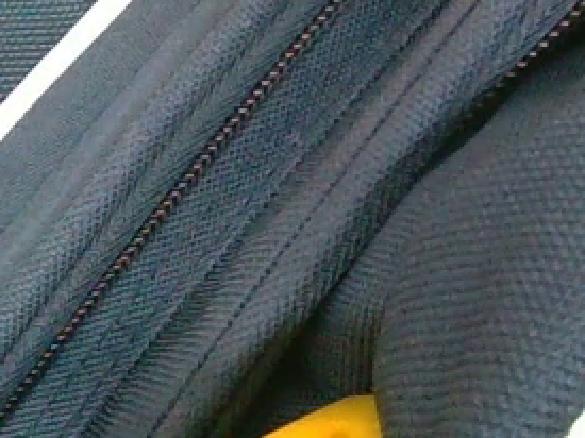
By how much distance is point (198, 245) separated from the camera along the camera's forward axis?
137 mm

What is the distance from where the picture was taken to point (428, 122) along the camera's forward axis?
0.115 meters

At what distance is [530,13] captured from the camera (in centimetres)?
10.9

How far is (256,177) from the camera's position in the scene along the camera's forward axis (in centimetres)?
13.5

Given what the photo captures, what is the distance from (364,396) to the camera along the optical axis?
90 mm

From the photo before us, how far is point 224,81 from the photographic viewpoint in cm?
13.3
